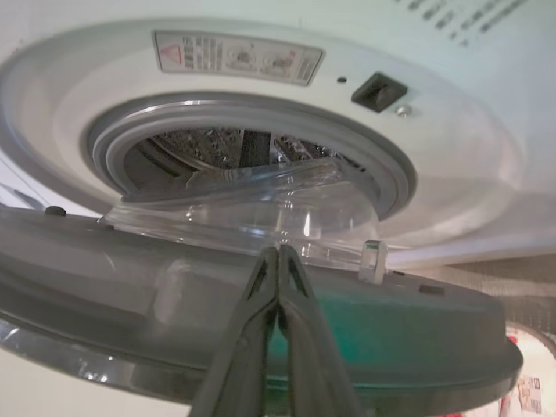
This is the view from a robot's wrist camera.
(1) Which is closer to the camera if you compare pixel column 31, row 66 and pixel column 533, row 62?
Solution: pixel column 533, row 62
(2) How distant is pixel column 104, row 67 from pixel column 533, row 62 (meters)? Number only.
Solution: 0.195
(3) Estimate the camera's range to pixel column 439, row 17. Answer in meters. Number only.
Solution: 0.091
